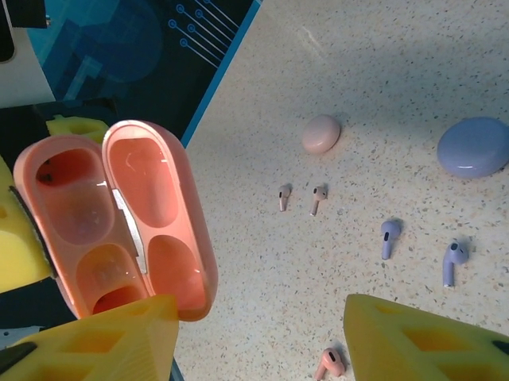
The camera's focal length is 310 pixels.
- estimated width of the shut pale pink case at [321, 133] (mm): 49
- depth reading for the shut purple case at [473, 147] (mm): 230
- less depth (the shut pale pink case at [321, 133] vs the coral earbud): coral earbud
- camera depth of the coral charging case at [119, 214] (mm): 94
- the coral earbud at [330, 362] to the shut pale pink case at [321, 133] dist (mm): 233
